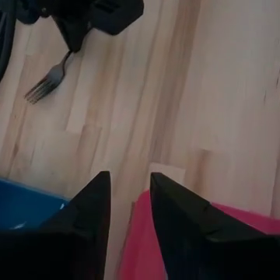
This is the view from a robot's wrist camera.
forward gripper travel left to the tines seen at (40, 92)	0.263 m
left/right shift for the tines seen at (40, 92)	Left by 0.115 m
